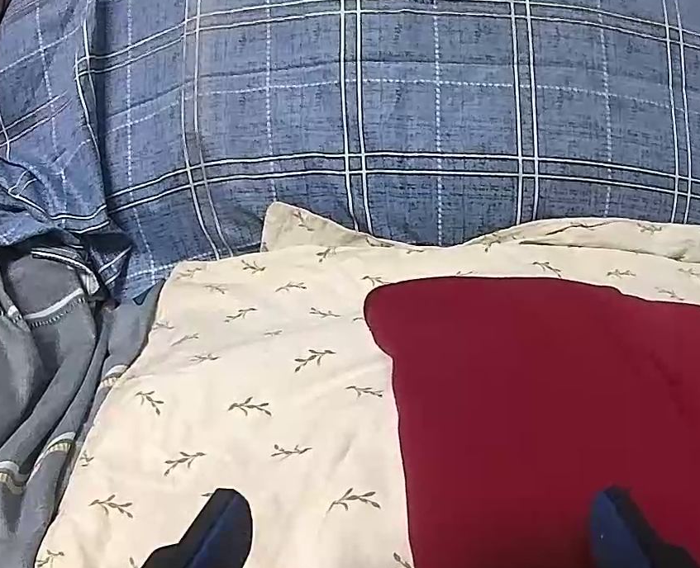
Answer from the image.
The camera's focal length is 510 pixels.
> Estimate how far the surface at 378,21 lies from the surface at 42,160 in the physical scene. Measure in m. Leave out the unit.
0.37
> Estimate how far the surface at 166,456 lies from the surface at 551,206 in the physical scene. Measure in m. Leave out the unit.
0.37
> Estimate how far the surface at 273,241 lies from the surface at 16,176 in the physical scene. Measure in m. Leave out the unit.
0.32
